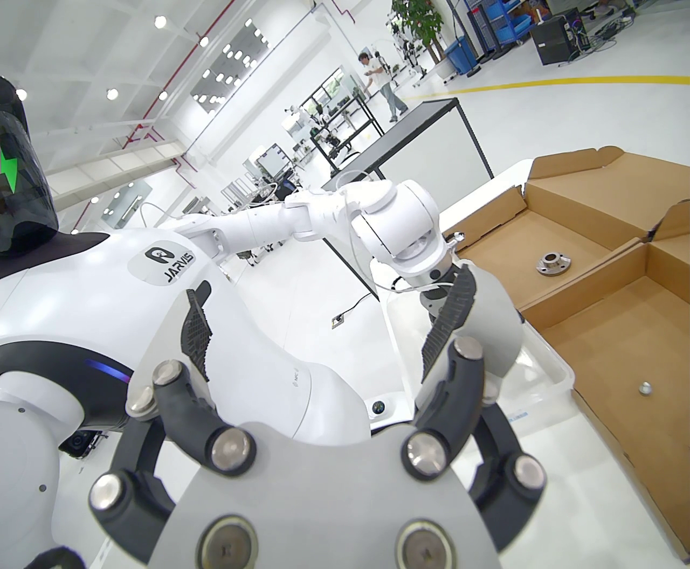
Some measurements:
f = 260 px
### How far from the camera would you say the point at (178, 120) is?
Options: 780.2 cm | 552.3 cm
552.3 cm

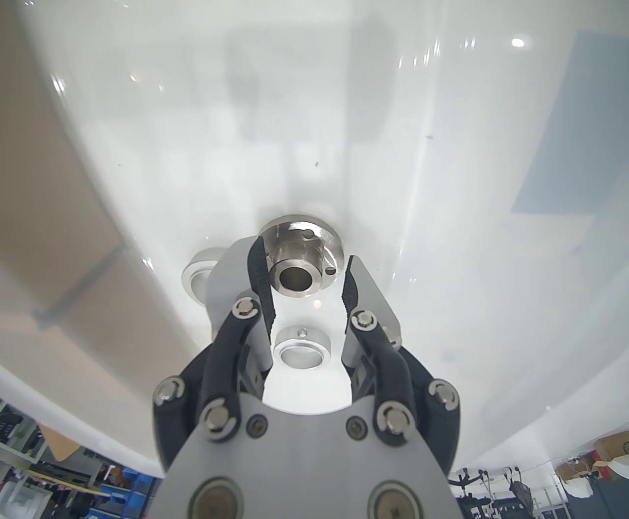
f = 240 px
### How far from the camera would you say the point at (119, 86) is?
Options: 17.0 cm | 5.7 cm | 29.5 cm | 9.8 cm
9.8 cm

